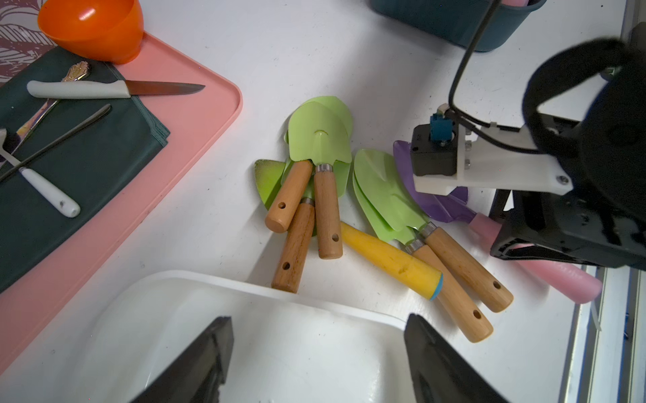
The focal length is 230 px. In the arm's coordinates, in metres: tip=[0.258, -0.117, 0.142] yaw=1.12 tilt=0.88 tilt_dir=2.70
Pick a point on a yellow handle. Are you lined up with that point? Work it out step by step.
Yellow handle: at (411, 272)
Where the gripper would land if lowered straight down: (321, 312)
Error right in the picture ≈ 0.076 m
Error up in the picture ≈ 0.029 m
Picture right, in the arm's axes = (cos(yaw), sin(yaw)) = (cos(1.12), sin(1.12)) = (0.436, 0.900)
Picture up, in the arm's axes = (-sin(yaw), cos(yaw)) = (-0.900, 0.436)
Move = error right × picture right + error up × picture up = 0.076 × (0.436, 0.900) + 0.029 × (-0.900, 0.436) = (0.007, 0.081) m
Target = tip + move = (0.258, -0.117) + (0.007, 0.081) = (0.265, -0.036) m
Length of the move = √(0.007² + 0.081²) = 0.081 m
Lined up (within 0.02 m)? 0.081 ≥ 0.02, so no
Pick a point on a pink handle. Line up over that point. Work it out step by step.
Pink handle: at (564, 276)
Where the gripper would land if lowered straight down: (321, 312)
Error right in the picture ≈ 0.202 m
Error up in the picture ≈ 0.024 m
Picture right, in the arm's axes = (cos(yaw), sin(yaw)) = (cos(1.12), sin(1.12)) = (0.436, 0.900)
Picture up, in the arm's axes = (-sin(yaw), cos(yaw)) = (-0.900, 0.436)
Move = error right × picture right + error up × picture up = 0.202 × (0.436, 0.900) + 0.024 × (-0.900, 0.436) = (0.066, 0.192) m
Target = tip + move = (0.258, -0.117) + (0.066, 0.192) = (0.324, 0.075) m
Length of the move = √(0.066² + 0.192²) = 0.203 m
Lined up before moving (within 0.02 m)? 0.203 ≥ 0.02, so no
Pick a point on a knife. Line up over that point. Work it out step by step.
Knife: at (81, 90)
Where the gripper would land if lowered straight down: (321, 312)
Error right in the picture ≈ -0.296 m
Error up in the picture ≈ 0.238 m
Picture right, in the arm's axes = (cos(yaw), sin(yaw)) = (cos(1.12), sin(1.12)) = (0.436, 0.900)
Picture up, in the arm's axes = (-sin(yaw), cos(yaw)) = (-0.900, 0.436)
Move = error right × picture right + error up × picture up = -0.296 × (0.436, 0.900) + 0.238 × (-0.900, 0.436) = (-0.343, -0.163) m
Target = tip + move = (0.258, -0.117) + (-0.343, -0.163) = (-0.085, -0.280) m
Length of the move = √((-0.343)² + (-0.163)²) = 0.380 m
Lined up before moving (within 0.02 m)? 0.380 ≥ 0.02, so no
